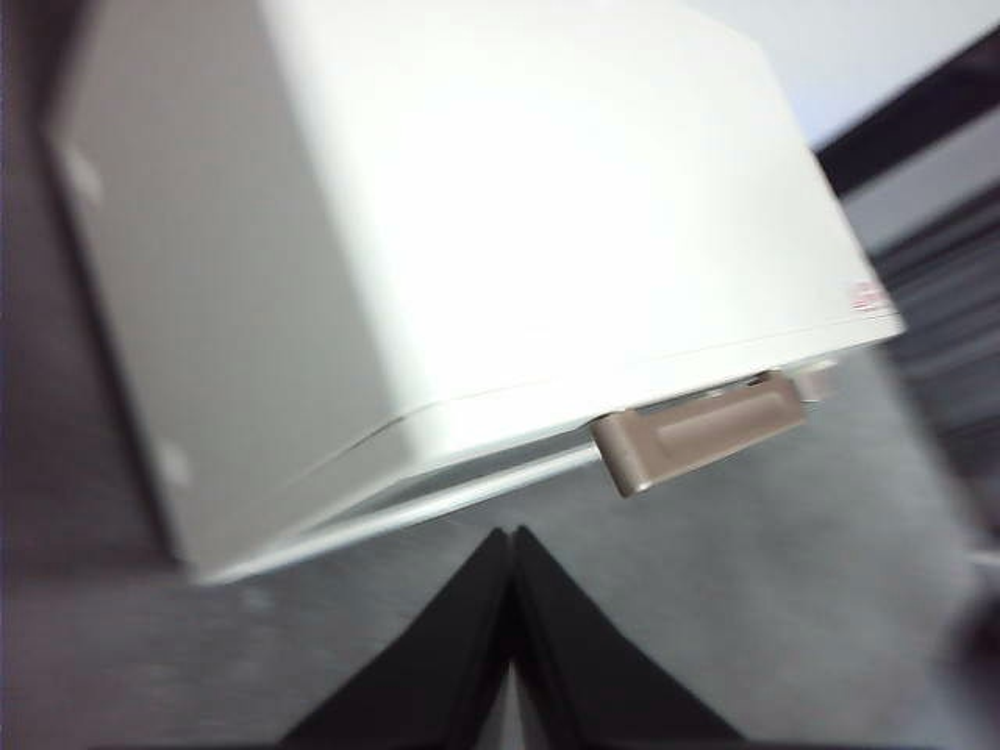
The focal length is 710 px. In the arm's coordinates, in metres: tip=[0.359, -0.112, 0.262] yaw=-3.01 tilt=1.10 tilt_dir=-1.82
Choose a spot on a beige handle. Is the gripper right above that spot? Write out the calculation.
Beige handle: pixel (705, 439)
Going straight down, the gripper lands at: (159, 740)
Offset right in the picture ≈ 0.119 m
Offset up in the picture ≈ 0.084 m
Picture right, in the arm's axes = (cos(yaw), sin(yaw)) = (cos(-3.01), sin(-3.01)) = (-0.991, -0.131)
Picture up, in the arm's axes = (-sin(yaw), cos(yaw)) = (0.131, -0.991)
Move = offset right × picture right + offset up × picture up = 0.119 × (-0.991, -0.131) + 0.084 × (0.131, -0.991) = (-0.107, -0.099) m
New position = tip + move = (0.359, -0.112) + (-0.107, -0.099) = (0.252, -0.211) m
Length of the move = √((-0.107)² + (-0.099)²) = 0.146 m
Lined up (within 0.02 m)? 0.146 ≥ 0.02, so no
